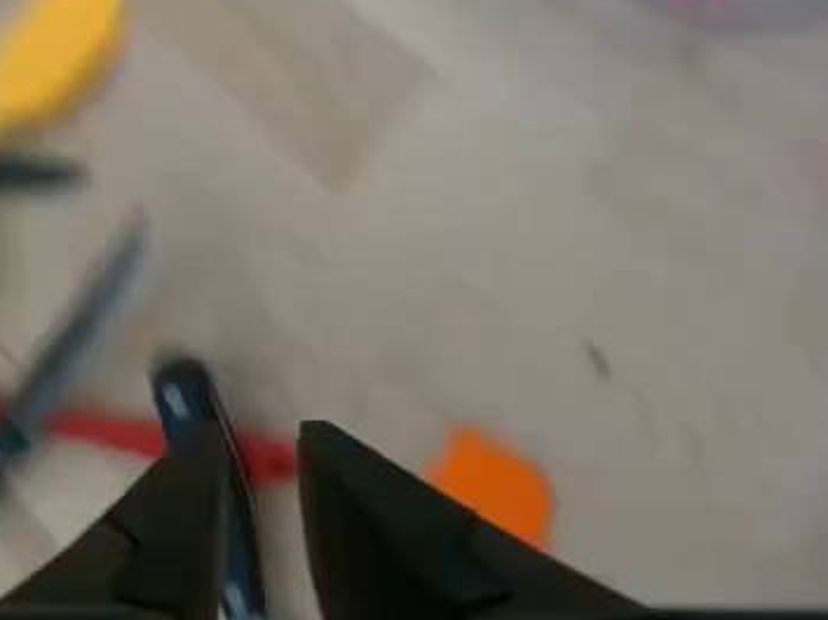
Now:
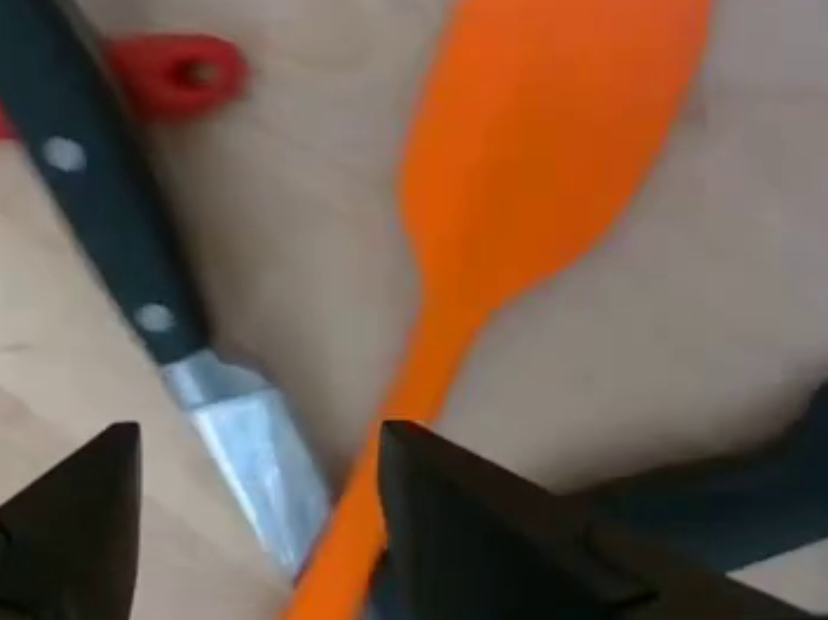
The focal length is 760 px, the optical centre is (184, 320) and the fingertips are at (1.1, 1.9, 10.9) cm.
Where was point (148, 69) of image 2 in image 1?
[258, 459]
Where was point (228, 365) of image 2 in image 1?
out of view
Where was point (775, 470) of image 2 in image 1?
out of view
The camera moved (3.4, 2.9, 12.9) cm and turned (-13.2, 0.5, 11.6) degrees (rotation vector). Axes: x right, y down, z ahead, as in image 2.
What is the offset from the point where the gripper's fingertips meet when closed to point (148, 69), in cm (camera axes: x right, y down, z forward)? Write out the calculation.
Match in image 1: (258, 459)
Lens distortion: small
With the camera's turn undone = (258, 459) rotated by (13.2, -0.5, -11.6) degrees = (259, 267)
Parallax in y = 267 - 69 = 198 px
Pixels from centre = 267 - 320 = -53 px
Depth = (focal length * move down - pixels from centre * move ahead) / parallax = (760 * 2.9 - (-53) * 12.9) / 198 = (2204 - (-683.7)) / 198 = 2887.7 / 198 = 14.6 cm
Right of the camera = (x - centre x) * depth / focal length = (148 - 184) * 14.6 / 760 = -0.7 cm
Down from the camera = (y - centre y) * depth / focal length = (69 - 320) * 14.6 / 760 = -4.8 cm
From the fingertips = (right, down, depth) - fingertips = (-0.7, -4.8, 14.6) - (1.1, 1.9, 10.9) = (-1.8, -6.7, 3.7) cm
Would the fingertips close on that exact spot? no
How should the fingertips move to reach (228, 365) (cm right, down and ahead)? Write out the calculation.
Match in image 1: out of view, so can't triangulate
Depth by eye: about 16.0 cm
Right of the camera = (x - centre x) * depth / focal length = (228 - 184) * 16.0 / 760 = 0.9 cm
Down from the camera = (y - centre y) * depth / focal length = (365 - 320) * 16.0 / 760 = 0.9 cm
From the fingertips = (right, down, depth) - fingertips = (0.9, 0.9, 16.0) - (1.1, 1.9, 10.9) = (-0.2, -1.0, 5.1) cm
Would the fingertips close on that exact spot? no
